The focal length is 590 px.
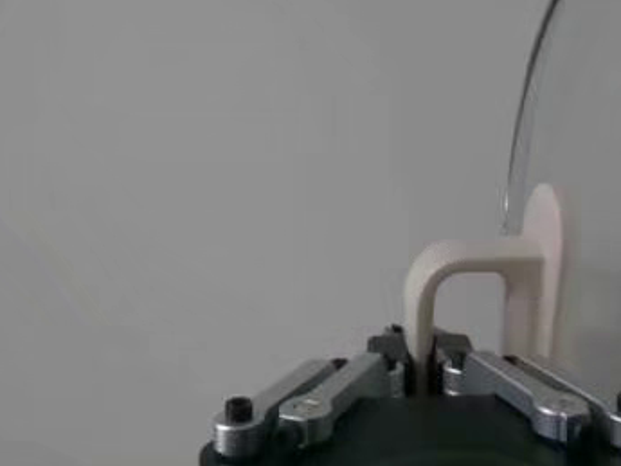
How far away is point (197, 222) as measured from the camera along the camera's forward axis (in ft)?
2.19

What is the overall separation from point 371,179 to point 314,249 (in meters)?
0.11

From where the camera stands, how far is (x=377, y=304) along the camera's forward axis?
680 millimetres

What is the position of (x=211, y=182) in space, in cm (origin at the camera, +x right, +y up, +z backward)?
(-10.2, 5.4, -64.5)

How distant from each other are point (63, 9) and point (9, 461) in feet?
2.07

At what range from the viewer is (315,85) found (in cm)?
57.8

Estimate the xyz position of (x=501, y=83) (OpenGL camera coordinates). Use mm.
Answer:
(183, 143, -543)

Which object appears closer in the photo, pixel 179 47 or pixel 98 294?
pixel 179 47

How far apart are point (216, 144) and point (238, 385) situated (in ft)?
1.02

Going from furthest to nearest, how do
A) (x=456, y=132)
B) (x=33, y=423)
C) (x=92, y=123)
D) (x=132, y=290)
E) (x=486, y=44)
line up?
(x=33, y=423)
(x=132, y=290)
(x=92, y=123)
(x=456, y=132)
(x=486, y=44)

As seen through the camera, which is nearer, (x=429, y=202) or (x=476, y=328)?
(x=429, y=202)

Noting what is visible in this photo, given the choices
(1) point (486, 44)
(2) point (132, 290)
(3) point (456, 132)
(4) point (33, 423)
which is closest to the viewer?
(1) point (486, 44)

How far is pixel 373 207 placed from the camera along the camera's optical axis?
2.052ft

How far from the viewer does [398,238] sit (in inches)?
25.07

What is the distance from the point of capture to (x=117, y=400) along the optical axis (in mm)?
804

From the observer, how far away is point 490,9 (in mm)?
515

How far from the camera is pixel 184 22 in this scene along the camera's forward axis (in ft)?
1.88

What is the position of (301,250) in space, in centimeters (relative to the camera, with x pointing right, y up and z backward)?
(-0.7, -1.9, -66.4)

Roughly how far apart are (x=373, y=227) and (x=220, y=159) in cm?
17.6

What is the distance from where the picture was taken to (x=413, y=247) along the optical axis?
2.092 ft

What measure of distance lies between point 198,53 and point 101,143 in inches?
5.84

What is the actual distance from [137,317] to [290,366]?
0.625ft
